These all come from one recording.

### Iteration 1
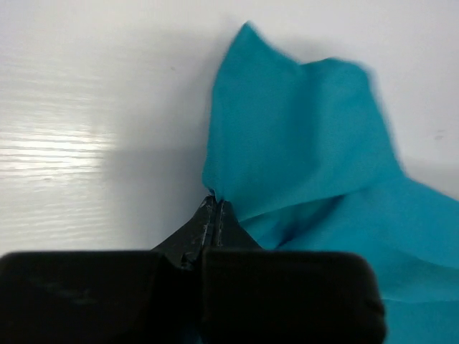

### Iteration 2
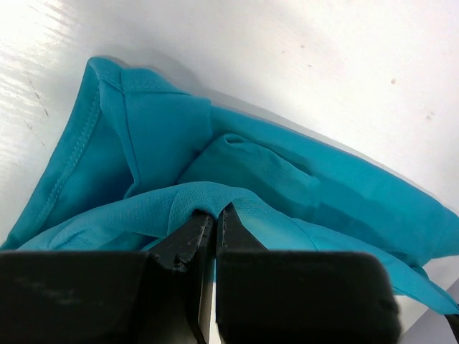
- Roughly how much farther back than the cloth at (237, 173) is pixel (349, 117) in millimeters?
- 36 millimetres
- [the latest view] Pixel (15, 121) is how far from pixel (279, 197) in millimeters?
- 189 millimetres
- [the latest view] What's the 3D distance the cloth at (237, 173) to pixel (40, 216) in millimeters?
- 131 millimetres
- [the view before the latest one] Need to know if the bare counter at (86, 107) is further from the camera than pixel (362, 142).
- nope
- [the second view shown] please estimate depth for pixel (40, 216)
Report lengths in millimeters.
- 171 millimetres
